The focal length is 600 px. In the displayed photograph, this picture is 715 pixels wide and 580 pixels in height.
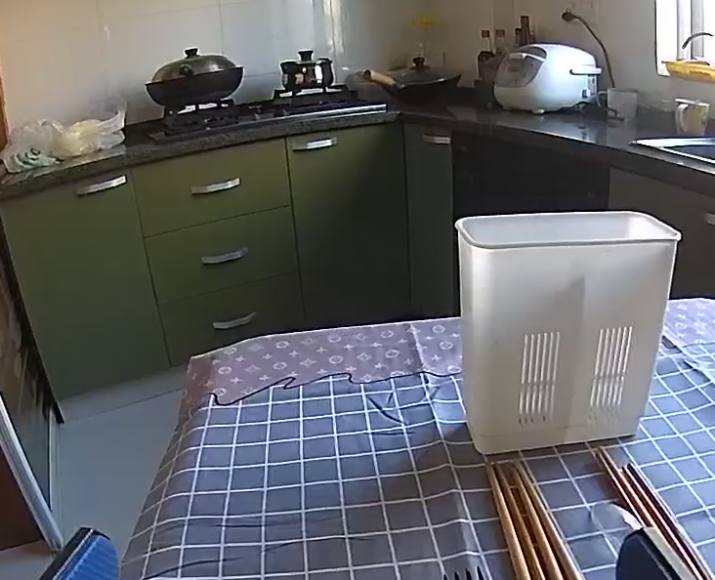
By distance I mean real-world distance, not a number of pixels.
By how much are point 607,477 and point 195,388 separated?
37.2cm

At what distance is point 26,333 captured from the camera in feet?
5.464

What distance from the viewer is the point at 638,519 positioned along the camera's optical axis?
328 millimetres

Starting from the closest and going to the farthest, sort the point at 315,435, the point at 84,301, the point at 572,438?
1. the point at 572,438
2. the point at 315,435
3. the point at 84,301

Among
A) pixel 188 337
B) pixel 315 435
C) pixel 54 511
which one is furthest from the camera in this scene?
pixel 188 337

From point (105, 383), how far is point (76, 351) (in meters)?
0.151

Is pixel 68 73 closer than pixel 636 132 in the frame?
No

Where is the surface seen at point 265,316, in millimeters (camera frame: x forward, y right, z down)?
(1968, -304, 86)

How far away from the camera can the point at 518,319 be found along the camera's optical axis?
366 mm

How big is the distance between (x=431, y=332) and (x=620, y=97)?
1423 millimetres

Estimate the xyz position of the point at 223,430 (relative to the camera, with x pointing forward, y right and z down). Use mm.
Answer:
(467, -109, 111)

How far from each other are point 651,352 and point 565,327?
73 mm

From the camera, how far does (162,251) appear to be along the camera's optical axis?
5.699 ft

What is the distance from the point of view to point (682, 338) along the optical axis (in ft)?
1.798

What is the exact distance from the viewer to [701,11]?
1460 mm

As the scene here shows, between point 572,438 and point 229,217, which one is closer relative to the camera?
point 572,438

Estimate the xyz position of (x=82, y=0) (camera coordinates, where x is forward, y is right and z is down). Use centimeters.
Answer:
(182.8, -97.7, -107.3)

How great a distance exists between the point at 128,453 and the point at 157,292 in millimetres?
494

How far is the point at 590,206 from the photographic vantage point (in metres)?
1.253

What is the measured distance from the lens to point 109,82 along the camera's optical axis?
197.0cm

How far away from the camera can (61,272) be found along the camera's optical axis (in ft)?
5.299

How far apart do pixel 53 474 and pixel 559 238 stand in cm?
156.2

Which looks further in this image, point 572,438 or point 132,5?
point 132,5
